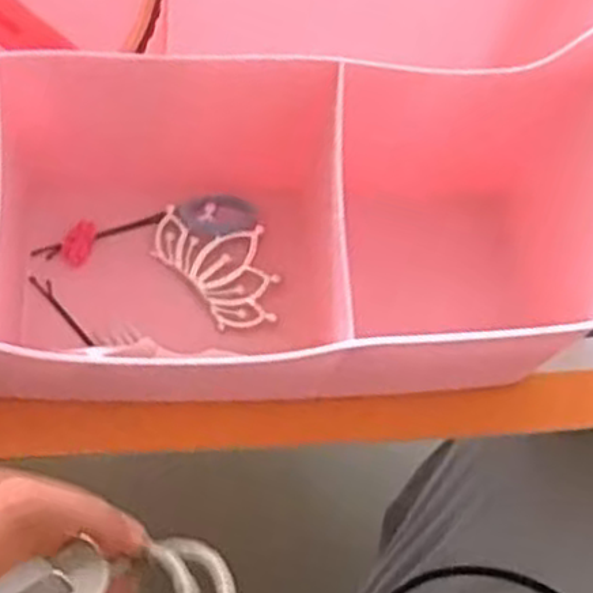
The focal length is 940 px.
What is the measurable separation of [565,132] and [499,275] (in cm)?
5.4

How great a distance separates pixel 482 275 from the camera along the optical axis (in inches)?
13.47

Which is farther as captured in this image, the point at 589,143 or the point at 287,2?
the point at 287,2

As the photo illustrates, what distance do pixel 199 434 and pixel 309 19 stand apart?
0.494 feet

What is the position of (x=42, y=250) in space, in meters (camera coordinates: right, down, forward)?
(-0.089, -0.016, 0.323)

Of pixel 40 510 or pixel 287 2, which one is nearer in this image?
pixel 40 510

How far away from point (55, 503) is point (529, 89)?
205 millimetres

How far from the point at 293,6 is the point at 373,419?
14.6 cm

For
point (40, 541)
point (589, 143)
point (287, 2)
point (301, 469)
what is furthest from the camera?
point (301, 469)

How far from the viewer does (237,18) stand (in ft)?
1.090

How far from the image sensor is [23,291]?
12.41 inches

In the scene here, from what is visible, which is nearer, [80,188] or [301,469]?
[80,188]

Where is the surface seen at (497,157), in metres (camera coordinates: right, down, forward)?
(0.068, -0.048, 0.334)

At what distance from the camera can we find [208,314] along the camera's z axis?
31.9cm

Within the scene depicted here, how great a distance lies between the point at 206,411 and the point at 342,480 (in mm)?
516

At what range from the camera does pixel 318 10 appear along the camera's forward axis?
334mm

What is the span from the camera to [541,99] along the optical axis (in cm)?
31.7

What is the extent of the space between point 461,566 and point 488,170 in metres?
0.292

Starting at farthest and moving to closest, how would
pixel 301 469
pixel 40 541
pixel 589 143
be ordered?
pixel 301 469 → pixel 589 143 → pixel 40 541

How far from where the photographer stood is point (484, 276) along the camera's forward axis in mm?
341

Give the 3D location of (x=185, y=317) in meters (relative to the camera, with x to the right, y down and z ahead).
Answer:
(-0.038, 0.007, 0.319)

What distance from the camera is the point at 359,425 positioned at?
0.327 metres

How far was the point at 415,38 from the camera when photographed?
1.114 feet
